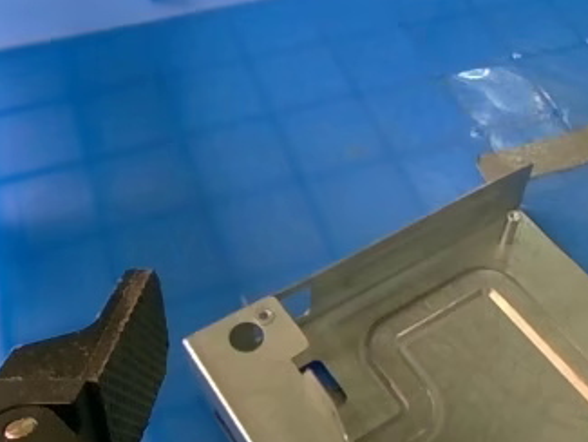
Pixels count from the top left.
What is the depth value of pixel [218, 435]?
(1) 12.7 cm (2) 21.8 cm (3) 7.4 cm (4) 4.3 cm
2
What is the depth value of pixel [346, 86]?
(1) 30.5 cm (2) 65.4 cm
1
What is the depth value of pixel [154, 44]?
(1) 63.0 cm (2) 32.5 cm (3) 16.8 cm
2
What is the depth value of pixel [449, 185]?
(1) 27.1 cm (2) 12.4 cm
1
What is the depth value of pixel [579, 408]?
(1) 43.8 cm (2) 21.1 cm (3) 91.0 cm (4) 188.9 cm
2
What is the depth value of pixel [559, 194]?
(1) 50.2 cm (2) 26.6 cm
2
